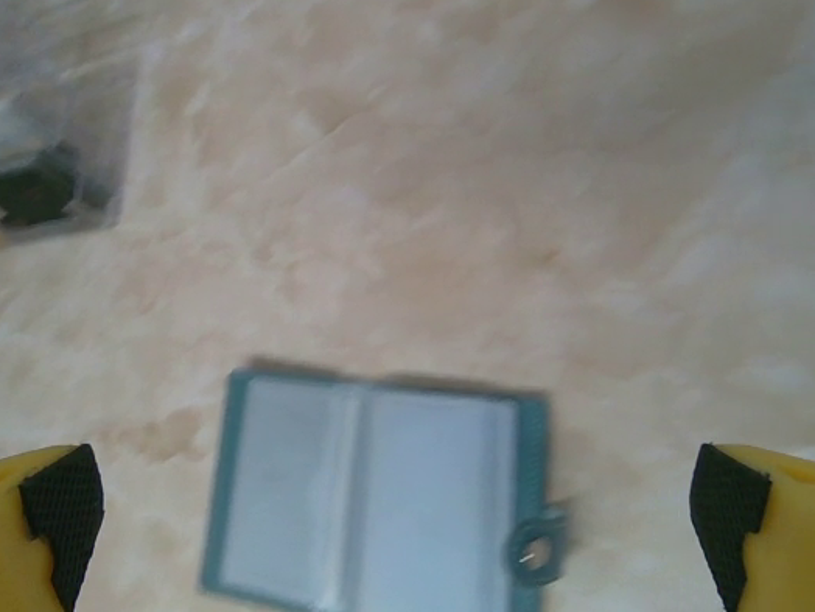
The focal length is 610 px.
Q: Would you say the card holder located at (x=367, y=495) is less than 13 centimetres from the gripper's fingertips? True or false?
A: False
